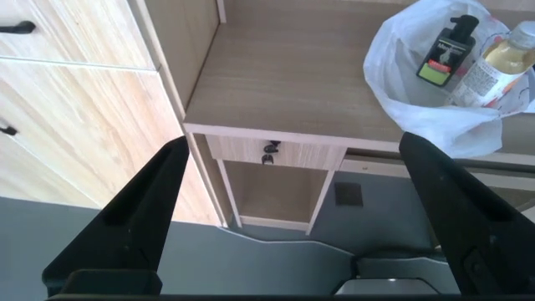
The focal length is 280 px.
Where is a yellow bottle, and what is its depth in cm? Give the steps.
Position in the image: (496, 71)
Endpoints: (483, 53), (514, 85)
Apparent size = sqrt((514 - 483)**2 + (85 - 53)**2) = 45 px
Actual size ~ 6.8 cm
Distance from the camera = focal length * actual size / apparent size = 280 * 6.8 / 45 = 42.3 cm
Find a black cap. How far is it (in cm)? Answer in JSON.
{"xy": [466, 22], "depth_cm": 46.3}
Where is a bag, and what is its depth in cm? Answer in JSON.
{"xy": [461, 130], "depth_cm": 44.4}
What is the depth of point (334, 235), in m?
1.074
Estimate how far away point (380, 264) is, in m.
1.018
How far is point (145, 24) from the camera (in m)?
0.368
